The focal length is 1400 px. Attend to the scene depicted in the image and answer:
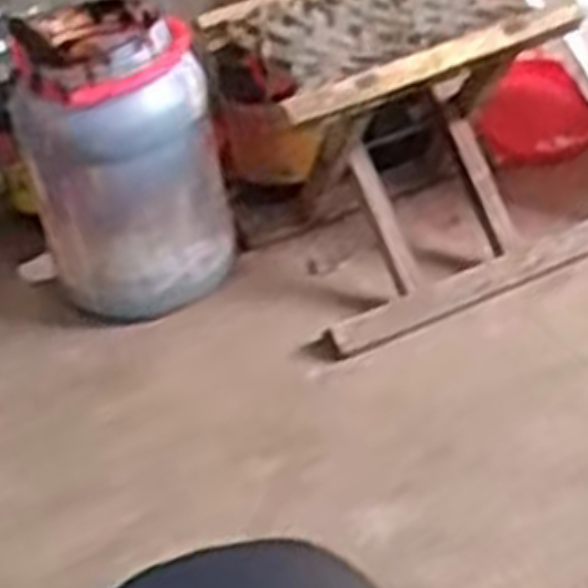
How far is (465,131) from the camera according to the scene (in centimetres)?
122.9

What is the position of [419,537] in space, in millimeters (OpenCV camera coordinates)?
(94, 180, 1064)

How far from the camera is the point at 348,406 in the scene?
119.0 cm

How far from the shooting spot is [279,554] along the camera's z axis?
433 millimetres

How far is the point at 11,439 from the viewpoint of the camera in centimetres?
122.0

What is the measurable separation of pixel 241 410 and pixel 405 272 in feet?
0.641

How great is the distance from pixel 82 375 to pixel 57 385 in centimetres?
2.4

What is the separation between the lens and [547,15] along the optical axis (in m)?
1.142

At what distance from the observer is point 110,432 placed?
3.967 feet

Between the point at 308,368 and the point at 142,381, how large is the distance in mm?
146

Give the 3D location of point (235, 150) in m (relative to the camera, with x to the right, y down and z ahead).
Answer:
(-0.057, -0.140, 1.370)

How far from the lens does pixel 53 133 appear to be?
119.8 centimetres

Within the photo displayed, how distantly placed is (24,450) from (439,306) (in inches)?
14.65

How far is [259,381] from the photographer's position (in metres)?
1.209

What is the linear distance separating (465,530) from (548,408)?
13.7 centimetres

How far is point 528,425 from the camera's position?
113.7 cm

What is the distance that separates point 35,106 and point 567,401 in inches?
19.98

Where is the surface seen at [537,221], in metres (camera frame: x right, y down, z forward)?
(0.232, -0.068, 1.323)
